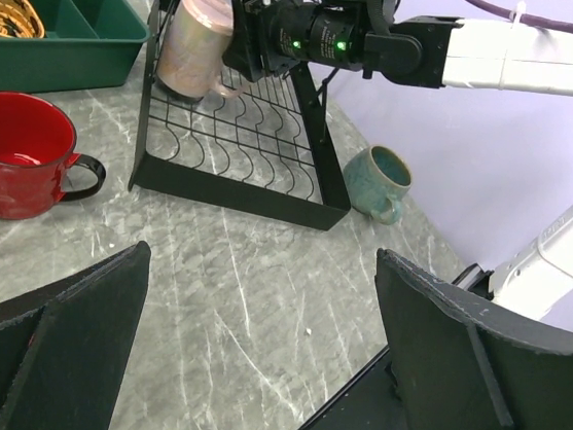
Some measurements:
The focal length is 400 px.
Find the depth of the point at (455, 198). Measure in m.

Roughly 0.79 metres.

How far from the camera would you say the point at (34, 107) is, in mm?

The camera is 364 millimetres from the point at (34, 107).

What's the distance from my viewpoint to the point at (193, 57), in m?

It's 0.52 metres away.

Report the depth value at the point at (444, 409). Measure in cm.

Its depth is about 9 centimetres.

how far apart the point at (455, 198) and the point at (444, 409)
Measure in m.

Close to 0.76 metres.

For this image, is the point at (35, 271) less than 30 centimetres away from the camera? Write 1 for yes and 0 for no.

0

